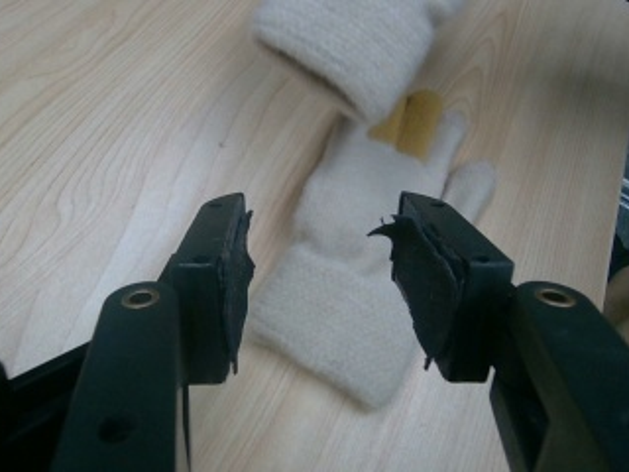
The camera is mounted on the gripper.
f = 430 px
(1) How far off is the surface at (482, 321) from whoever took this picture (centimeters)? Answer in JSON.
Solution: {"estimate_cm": 8}
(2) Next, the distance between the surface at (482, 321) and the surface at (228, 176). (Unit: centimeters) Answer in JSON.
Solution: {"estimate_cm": 18}
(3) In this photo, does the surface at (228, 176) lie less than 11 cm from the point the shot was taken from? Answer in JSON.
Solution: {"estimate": false}
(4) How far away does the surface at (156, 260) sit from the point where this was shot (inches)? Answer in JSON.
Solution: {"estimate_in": 8}
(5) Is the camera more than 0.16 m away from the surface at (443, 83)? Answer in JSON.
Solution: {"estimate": true}
